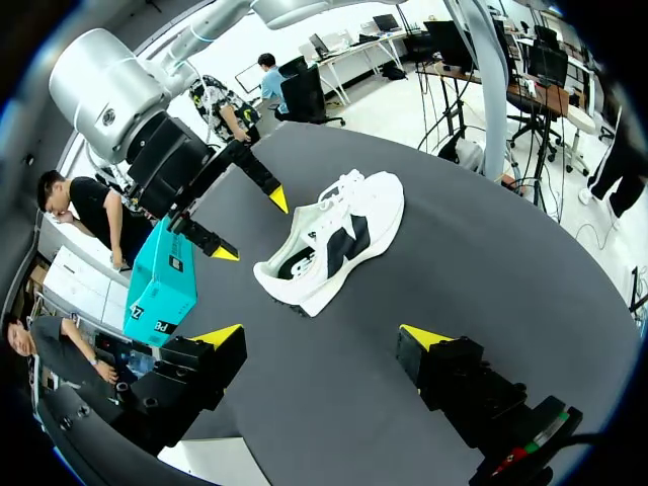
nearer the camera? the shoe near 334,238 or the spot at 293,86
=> The shoe near 334,238
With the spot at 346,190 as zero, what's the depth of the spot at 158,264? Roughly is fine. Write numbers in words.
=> One hundred fifty-one millimetres
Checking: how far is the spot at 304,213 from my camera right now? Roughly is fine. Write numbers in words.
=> Three hundred twenty-two millimetres
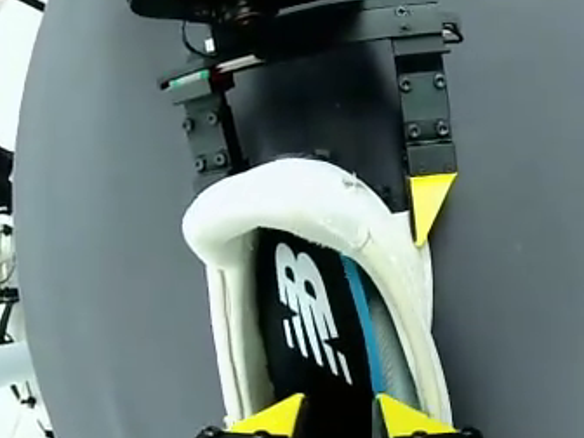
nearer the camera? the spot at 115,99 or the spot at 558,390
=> The spot at 558,390
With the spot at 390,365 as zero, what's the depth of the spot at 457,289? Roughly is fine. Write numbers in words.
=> Sixty-six millimetres
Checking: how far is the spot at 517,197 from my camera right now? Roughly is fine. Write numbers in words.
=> One hundred sixty-six millimetres
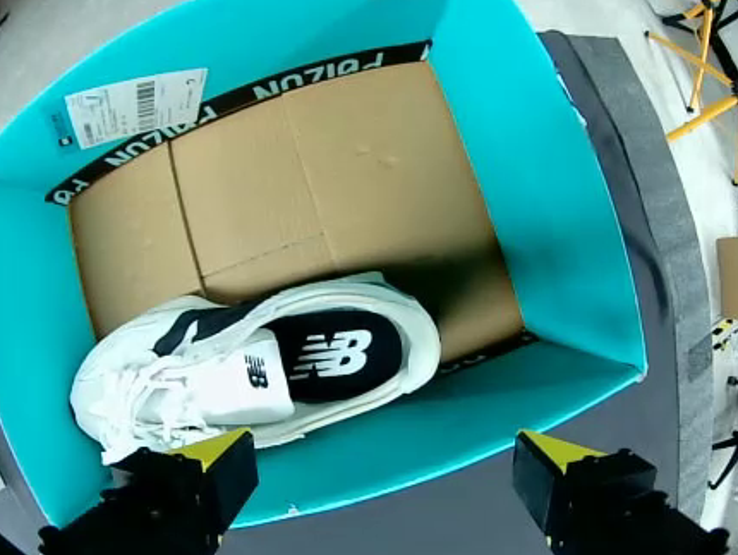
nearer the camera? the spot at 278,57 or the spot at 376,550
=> The spot at 278,57
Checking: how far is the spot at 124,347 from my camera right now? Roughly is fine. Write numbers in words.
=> Two hundred thirteen millimetres
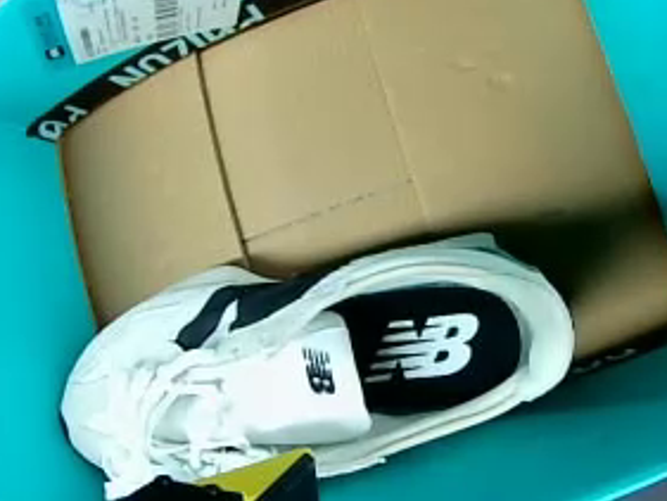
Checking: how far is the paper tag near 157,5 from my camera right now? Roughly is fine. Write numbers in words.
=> Two hundred fifty-three millimetres
